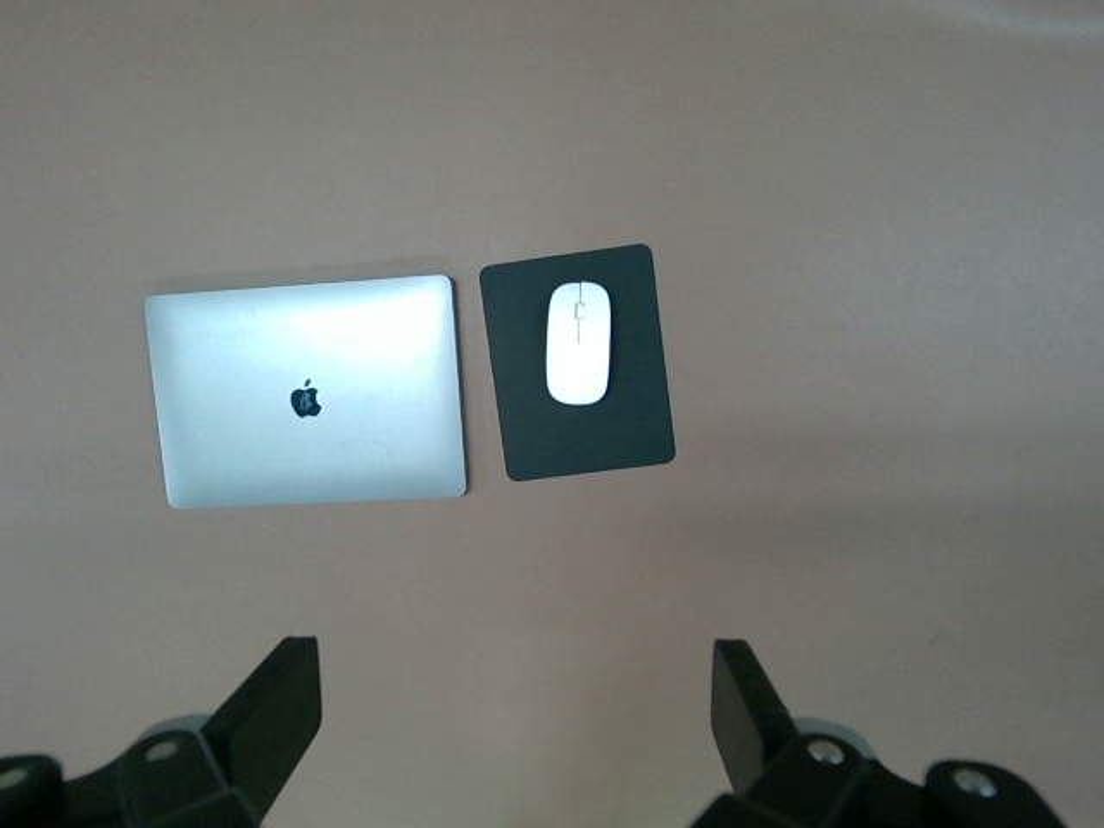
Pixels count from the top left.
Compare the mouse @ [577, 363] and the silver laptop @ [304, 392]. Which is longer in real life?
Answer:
The silver laptop.
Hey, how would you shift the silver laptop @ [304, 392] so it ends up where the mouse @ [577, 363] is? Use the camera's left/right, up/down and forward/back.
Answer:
26.3 cm to the right, then 2.6 cm up, then 2.7 cm back.
